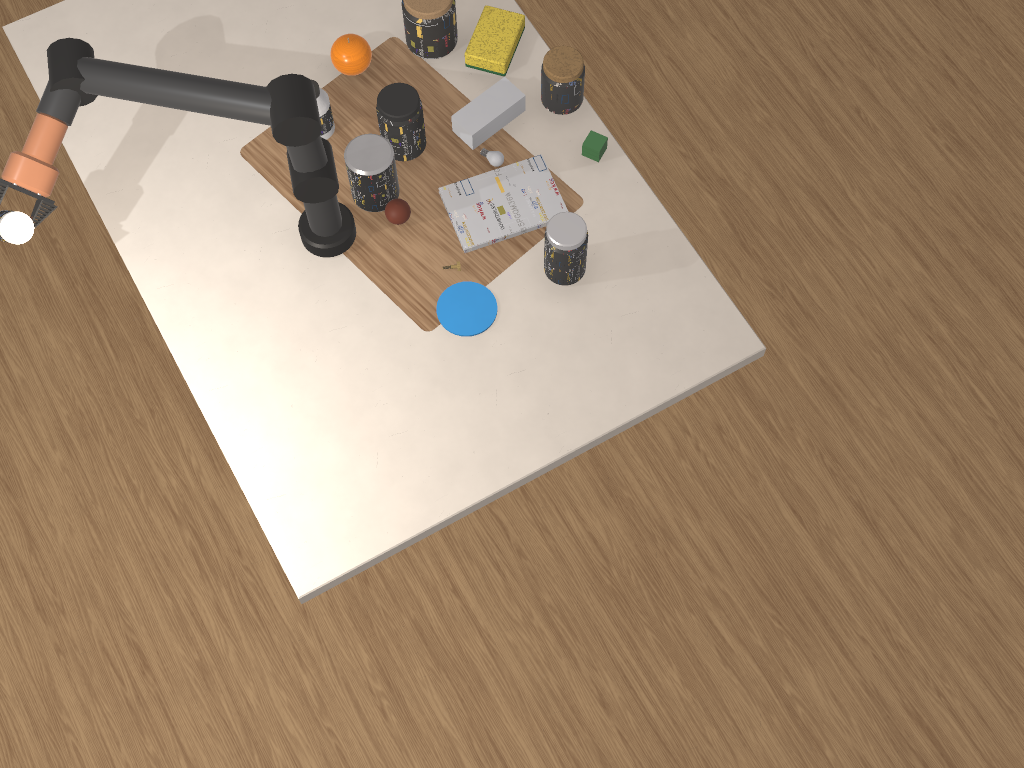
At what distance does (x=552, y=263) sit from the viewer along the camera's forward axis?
2031 mm

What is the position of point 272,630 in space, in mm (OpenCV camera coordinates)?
(-478, 492, 2766)

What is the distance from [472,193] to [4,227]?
0.684m

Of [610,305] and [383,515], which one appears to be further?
[610,305]

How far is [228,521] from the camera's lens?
286.3 centimetres

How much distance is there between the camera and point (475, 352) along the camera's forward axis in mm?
2038

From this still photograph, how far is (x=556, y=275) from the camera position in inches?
80.91

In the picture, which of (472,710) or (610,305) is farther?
(472,710)

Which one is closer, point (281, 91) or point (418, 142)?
point (281, 91)

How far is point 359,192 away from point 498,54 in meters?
0.344

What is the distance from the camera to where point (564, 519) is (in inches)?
112.52

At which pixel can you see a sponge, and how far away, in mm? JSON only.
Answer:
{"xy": [494, 40], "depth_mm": 2237}

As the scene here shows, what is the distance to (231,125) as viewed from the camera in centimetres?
221.1

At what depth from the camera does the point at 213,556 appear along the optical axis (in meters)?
2.832

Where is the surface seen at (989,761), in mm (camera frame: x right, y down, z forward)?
(911, 720, 2646)

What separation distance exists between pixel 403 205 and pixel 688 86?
1416mm

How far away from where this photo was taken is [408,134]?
211.1 cm

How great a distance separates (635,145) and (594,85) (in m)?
0.195
